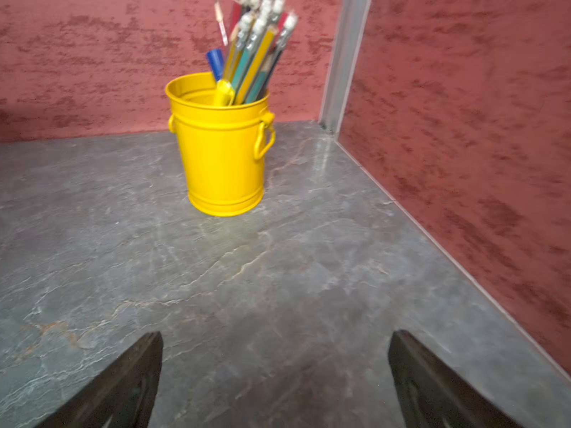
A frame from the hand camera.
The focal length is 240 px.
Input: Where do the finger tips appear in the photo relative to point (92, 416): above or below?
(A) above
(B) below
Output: A
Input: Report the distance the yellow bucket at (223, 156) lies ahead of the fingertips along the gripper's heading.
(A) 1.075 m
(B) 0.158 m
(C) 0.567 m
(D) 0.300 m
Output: B
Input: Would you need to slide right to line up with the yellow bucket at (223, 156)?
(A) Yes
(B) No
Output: B
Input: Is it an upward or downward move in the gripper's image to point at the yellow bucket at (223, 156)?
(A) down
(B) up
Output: B
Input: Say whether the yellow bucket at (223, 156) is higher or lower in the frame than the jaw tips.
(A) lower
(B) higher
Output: B
